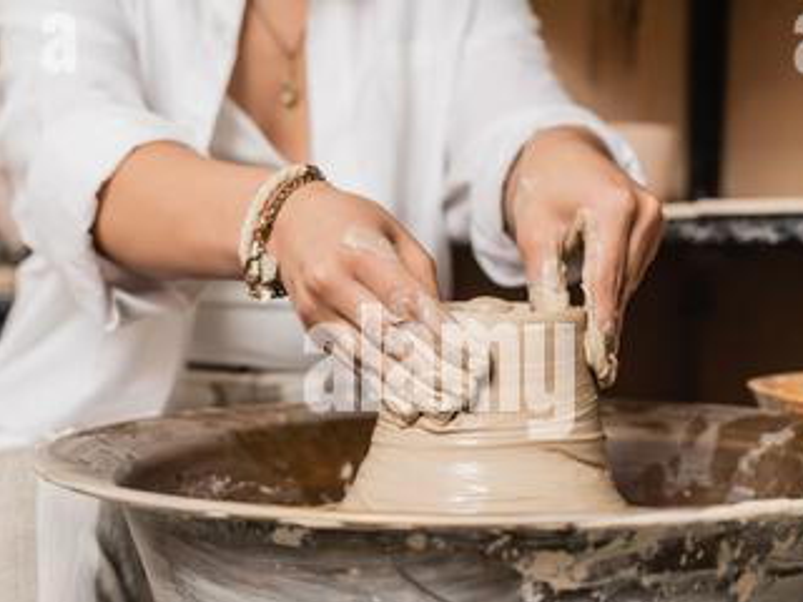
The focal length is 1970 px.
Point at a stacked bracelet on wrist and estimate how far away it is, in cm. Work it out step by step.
Pixel: (264, 227)
Endpoints: (252, 297), (287, 169)
Size in the image = sqrt((287 - 252)^2 + (297 - 169)^2) = 133 px
Real size: about 7.4 cm
Depth = focal length * real size / size in the image = 1970 * 7.4 / 133 = 109.6 cm
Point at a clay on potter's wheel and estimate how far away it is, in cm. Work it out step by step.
Pixel: (500, 430)
Endpoints: (347, 510), (590, 374)
Size in the image = sqrt((590 - 347)^2 + (510 - 374)^2) = 278 px
Real size: about 15.2 cm
Depth = focal length * real size / size in the image = 1970 * 15.2 / 278 = 107.7 cm
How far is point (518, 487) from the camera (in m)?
1.074
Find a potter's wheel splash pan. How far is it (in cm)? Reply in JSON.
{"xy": [490, 585], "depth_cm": 92.1}
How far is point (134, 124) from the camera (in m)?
1.220
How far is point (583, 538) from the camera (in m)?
0.902
